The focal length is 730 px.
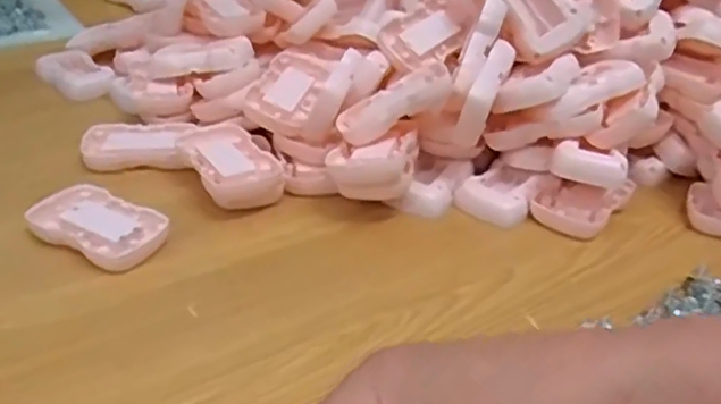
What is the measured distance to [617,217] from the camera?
22.19 inches

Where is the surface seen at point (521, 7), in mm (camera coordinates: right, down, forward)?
(126, -152, 572)

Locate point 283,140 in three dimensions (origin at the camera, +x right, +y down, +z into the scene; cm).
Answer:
(-6.1, -4.9, 57.3)

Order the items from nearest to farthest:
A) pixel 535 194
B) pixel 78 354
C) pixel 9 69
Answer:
pixel 78 354
pixel 535 194
pixel 9 69

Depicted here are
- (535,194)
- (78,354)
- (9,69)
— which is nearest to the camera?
(78,354)

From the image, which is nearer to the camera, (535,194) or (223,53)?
(535,194)

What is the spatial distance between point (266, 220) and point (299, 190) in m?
0.04

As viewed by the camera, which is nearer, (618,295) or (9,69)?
(618,295)

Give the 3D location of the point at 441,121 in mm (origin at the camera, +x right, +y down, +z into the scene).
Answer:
(63, -62, 569)

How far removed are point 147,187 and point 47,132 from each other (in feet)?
0.47

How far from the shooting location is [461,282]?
1.583 feet

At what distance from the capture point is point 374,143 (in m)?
0.53

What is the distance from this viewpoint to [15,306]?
430 millimetres

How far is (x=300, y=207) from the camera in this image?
0.54 metres

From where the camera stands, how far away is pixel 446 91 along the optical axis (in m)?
0.53

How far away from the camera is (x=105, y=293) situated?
442 mm

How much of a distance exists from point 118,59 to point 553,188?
0.43 meters

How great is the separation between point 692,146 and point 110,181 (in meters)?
0.47

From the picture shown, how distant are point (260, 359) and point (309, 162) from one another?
0.643 feet

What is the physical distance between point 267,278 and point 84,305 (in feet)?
0.36

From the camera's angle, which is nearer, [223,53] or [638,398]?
[638,398]

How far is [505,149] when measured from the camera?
22.70 inches

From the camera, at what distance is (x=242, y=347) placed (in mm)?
414
